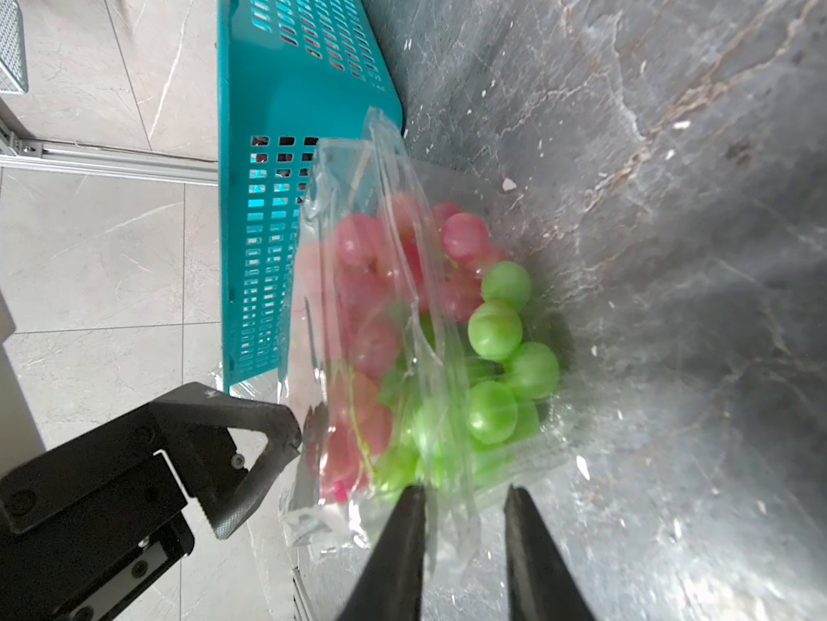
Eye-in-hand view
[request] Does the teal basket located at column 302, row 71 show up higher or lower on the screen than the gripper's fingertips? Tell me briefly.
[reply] In the photo, the teal basket located at column 302, row 71 appears higher than the gripper's fingertips.
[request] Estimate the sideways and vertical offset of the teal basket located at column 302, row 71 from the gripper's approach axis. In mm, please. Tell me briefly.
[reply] It's 90 mm to the left and 83 mm up.
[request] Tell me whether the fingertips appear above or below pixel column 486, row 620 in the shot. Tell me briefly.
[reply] In the shot, the fingertips are above pixel column 486, row 620.
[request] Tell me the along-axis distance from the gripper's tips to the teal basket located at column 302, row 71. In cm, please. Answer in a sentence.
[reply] The forward distance from the fingertips along the gripper's axis to the teal basket located at column 302, row 71 is 16.9 cm.
